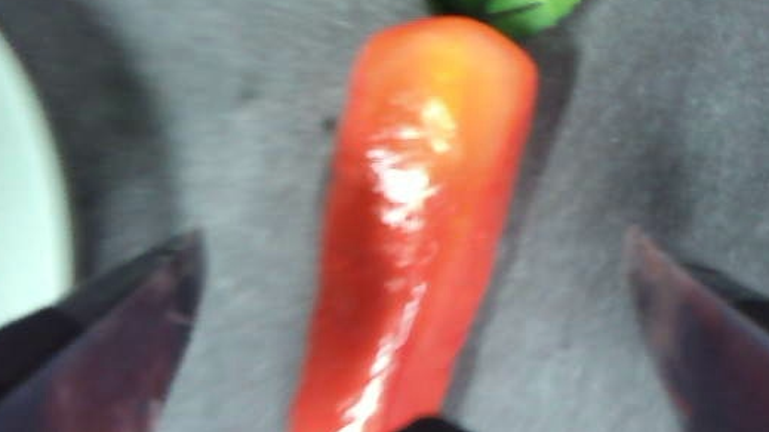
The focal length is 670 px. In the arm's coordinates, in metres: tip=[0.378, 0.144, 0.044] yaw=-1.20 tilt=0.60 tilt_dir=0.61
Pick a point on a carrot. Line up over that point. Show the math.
Carrot: at (415, 210)
Spot straight below the gripper: (418, 246)
Offset right in the image ≈ 0.000 m
Offset up in the image ≈ 0.006 m
Image right, in the arm's axes = (cos(yaw), sin(yaw)) = (cos(-1.20), sin(-1.20)) = (0.362, -0.932)
Image up, in the arm's axes = (-sin(yaw), cos(yaw)) = (0.932, 0.362)
Move = offset right * image right + offset up * image up = 0.000 * (0.362, -0.932) + 0.006 * (0.932, 0.362) = (0.006, 0.002) m
Goal = tip + move = (0.378, 0.144) + (0.006, 0.002) = (0.384, 0.146) m
Distance to move = sqrt(0.006^2 + 0.002^2) = 0.006 m
Lined up before moving (within 0.02 m)? 0.006 < 0.02, so yes
